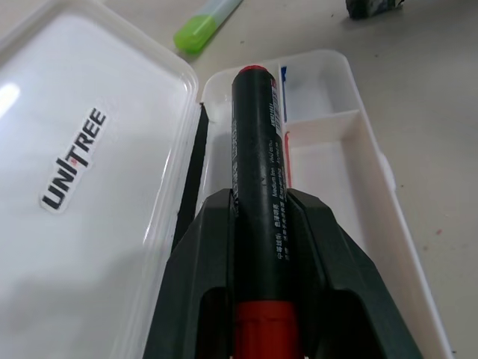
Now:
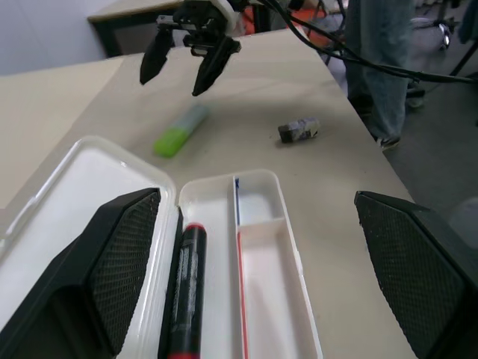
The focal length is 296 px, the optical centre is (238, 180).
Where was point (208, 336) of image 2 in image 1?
hidden
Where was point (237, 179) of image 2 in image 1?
[284, 67]
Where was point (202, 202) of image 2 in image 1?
hidden
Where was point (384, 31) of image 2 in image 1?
out of view
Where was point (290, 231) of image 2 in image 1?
[367, 127]
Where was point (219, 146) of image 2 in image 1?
[260, 33]
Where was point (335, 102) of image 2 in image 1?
out of view
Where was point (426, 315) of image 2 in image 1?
on the gripper
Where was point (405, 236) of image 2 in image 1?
on the gripper
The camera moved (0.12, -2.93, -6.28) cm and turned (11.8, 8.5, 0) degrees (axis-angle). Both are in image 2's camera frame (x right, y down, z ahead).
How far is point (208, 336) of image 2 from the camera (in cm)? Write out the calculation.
In image 1: hidden, so can't triangulate
Depth ≈ 16.6 cm
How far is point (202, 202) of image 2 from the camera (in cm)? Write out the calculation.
In image 1: hidden, so can't triangulate
Depth ≈ 24.2 cm
